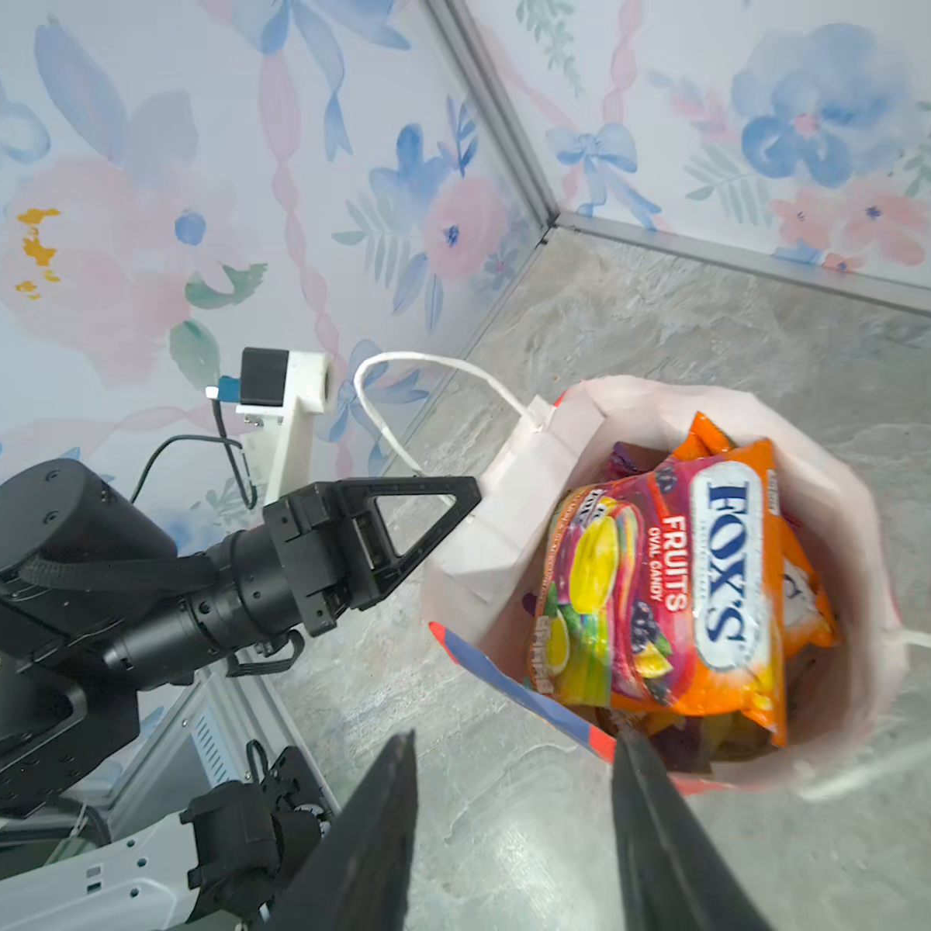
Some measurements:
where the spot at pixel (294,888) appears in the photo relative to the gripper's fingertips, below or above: below
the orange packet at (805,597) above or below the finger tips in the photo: above
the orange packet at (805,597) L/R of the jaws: right
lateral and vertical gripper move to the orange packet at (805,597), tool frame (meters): 0.152 right and 0.089 down
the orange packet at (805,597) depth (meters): 0.267
